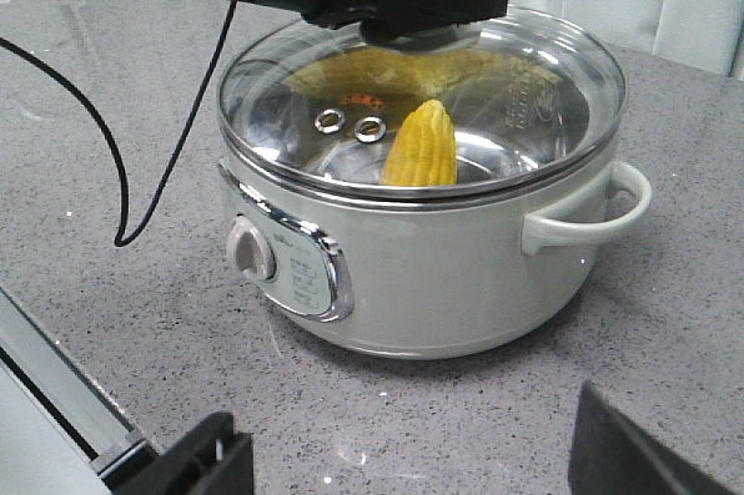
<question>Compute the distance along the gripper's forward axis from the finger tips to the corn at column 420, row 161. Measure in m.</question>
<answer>about 0.30 metres</answer>
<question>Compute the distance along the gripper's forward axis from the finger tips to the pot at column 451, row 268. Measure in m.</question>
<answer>about 0.20 metres</answer>
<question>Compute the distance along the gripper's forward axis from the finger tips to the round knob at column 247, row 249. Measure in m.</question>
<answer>about 0.24 metres</answer>
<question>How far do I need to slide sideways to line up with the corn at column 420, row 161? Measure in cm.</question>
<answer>right: 1 centimetre</answer>
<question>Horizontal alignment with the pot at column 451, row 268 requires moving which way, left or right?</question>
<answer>right</answer>
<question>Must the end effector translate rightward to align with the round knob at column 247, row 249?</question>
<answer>no</answer>
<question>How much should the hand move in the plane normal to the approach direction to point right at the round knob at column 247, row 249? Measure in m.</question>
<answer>left: 0.09 metres; down: 0.03 metres</answer>
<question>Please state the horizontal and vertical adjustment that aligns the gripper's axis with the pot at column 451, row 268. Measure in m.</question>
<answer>right: 0.02 metres; down: 0.03 metres</answer>
